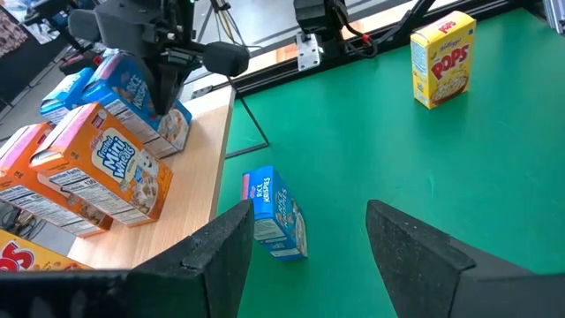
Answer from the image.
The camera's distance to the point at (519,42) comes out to 49.2 centimeters.
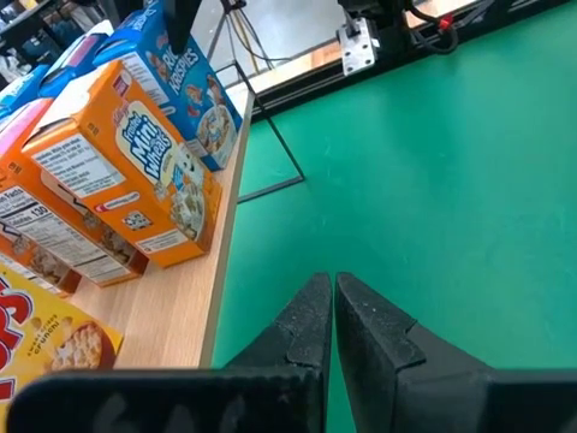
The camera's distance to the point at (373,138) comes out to 51.8 centimeters.
